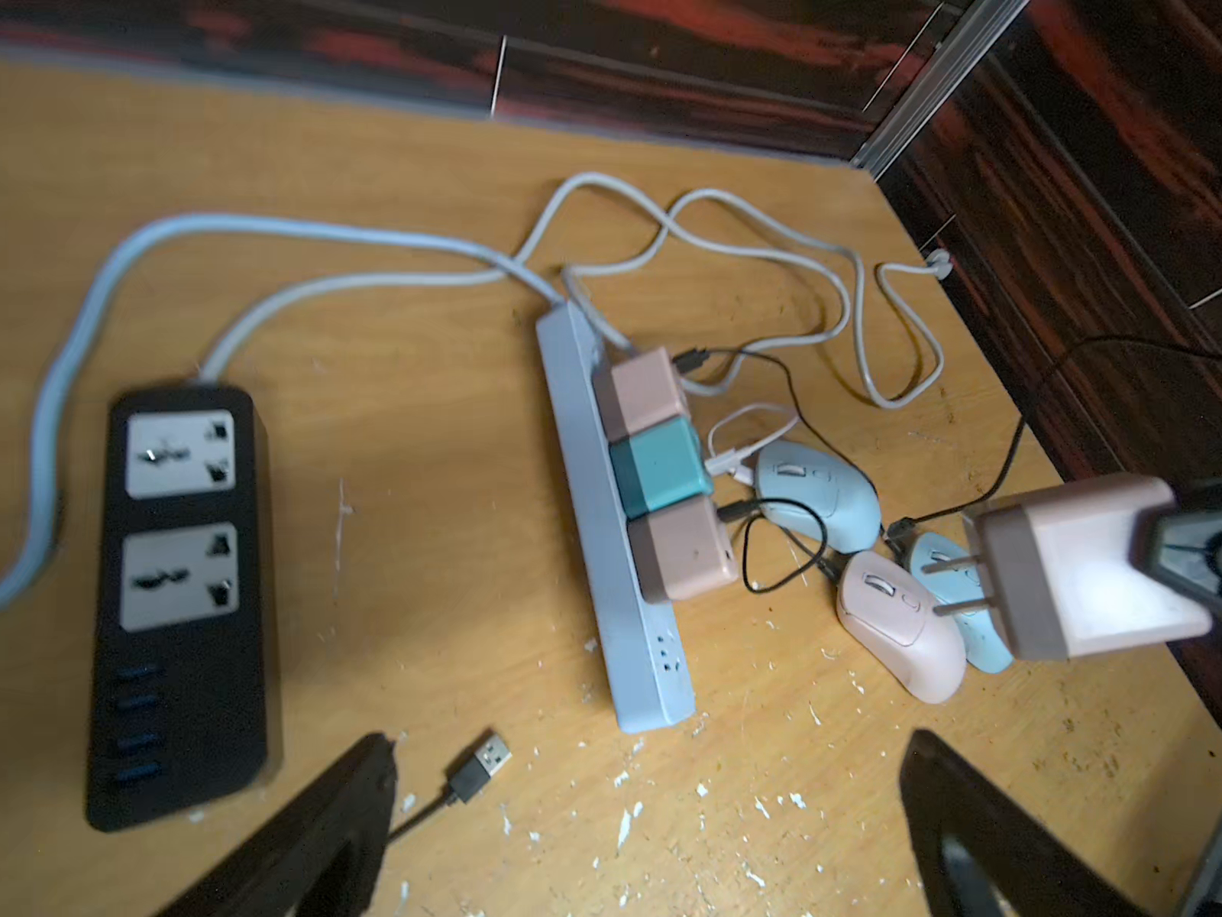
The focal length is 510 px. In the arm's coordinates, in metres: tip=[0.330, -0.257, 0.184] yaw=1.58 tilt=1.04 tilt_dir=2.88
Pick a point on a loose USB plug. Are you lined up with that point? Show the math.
Loose USB plug: pixel (482, 761)
Going straight down, the gripper lands at: (480, 764)
Offset right in the image ≈ 0.000 m
Offset up in the image ≈ 0.001 m
Image right, in the arm's axes = (cos(yaw), sin(yaw)) = (cos(1.58), sin(1.58)) = (-0.009, 1.000)
Image up, in the arm's axes = (-sin(yaw), cos(yaw)) = (-1.000, -0.009)
Move = offset right * image right + offset up * image up = 0.000 * (-0.009, 1.000) + 0.001 * (-1.000, -0.009) = (-0.001, 0.000) m
New position = tip + move = (0.330, -0.257) + (-0.001, 0.000) = (0.329, -0.257) m
Length of the move = sqrt((-0.001)^2 + 0.000^2) = 0.001 m
Lined up (within 0.02 m)? 0.001 < 0.02, so yes
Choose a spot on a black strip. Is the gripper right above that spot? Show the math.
Black strip: pixel (182, 597)
Going straight down, the gripper lands at: (480, 764)
Offset right in the image ≈ -0.122 m
Offset up in the image ≈ 0.051 m
Image right, in the arm's axes = (cos(yaw), sin(yaw)) = (cos(1.58), sin(1.58)) = (-0.009, 1.000)
Image up, in the arm's axes = (-sin(yaw), cos(yaw)) = (-1.000, -0.009)
Move = offset right * image right + offset up * image up = -0.122 * (-0.009, 1.000) + 0.051 * (-1.000, -0.009) = (-0.050, -0.122) m
New position = tip + move = (0.330, -0.257) + (-0.050, -0.122) = (0.280, -0.379) m
Length of the move = sqrt((-0.050)^2 + (-0.122)^2) = 0.132 m
Lined up (within 0.02 m)? 0.132 >= 0.02, so no
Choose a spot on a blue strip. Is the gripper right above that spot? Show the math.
Blue strip: pixel (646, 675)
Going straight down, the gripper lands at: (480, 764)
Offset right in the image ≈ 0.063 m
Offset up in the image ≈ 0.033 m
Image right, in the arm's axes = (cos(yaw), sin(yaw)) = (cos(1.58), sin(1.58)) = (-0.009, 1.000)
Image up, in the arm's axes = (-sin(yaw), cos(yaw)) = (-1.000, -0.009)
Move = offset right * image right + offset up * image up = 0.063 * (-0.009, 1.000) + 0.033 * (-1.000, -0.009) = (-0.034, 0.063) m
New position = tip + move = (0.330, -0.257) + (-0.034, 0.063) = (0.296, -0.194) m
Length of the move = sqrt((-0.034)^2 + 0.063^2) = 0.072 m
Lined up (within 0.02 m)? 0.072 >= 0.02, so no
